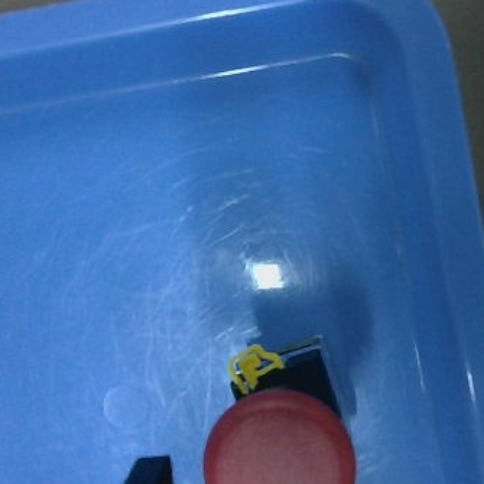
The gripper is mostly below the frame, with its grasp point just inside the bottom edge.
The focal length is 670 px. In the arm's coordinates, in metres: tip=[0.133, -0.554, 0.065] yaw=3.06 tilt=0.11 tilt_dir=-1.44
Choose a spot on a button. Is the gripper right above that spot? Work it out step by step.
Button: at (279, 455)
Going straight down, the gripper lands at: (362, 389)
Offset right in the picture: about -0.022 m
Offset up in the picture: about 0.002 m
Picture right, in the arm's axes = (cos(yaw), sin(yaw)) = (cos(3.06), sin(3.06)) = (-0.997, 0.082)
Picture up, in the arm's axes = (-sin(yaw), cos(yaw)) = (-0.082, -0.997)
Move = offset right * picture right + offset up * picture up = -0.022 * (-0.997, 0.082) + 0.002 * (-0.082, -0.997) = (0.022, -0.004) m
Goal = tip + move = (0.133, -0.554) + (0.022, -0.004) = (0.155, -0.558) m
Distance to move = sqrt(0.022^2 + (-0.004)^2) = 0.022 m
Lined up (within 0.02 m)? 0.022 >= 0.02, so no
